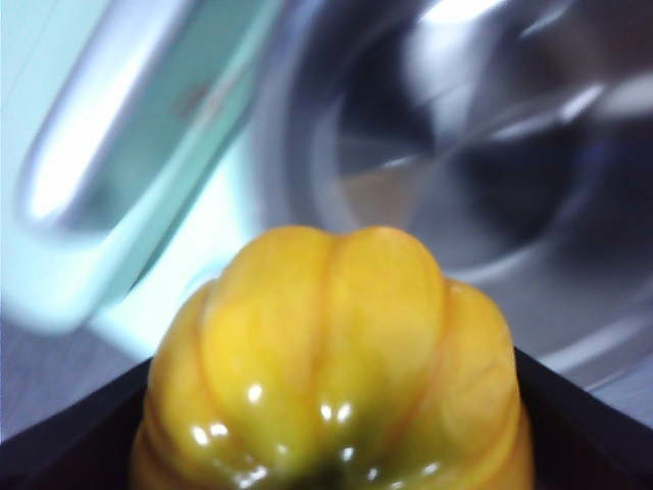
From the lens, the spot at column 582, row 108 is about 20.5 cm away.
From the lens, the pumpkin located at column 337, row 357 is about 7.5 cm away.
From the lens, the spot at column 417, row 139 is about 21.2 cm away.
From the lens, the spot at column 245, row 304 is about 8.2 cm away.
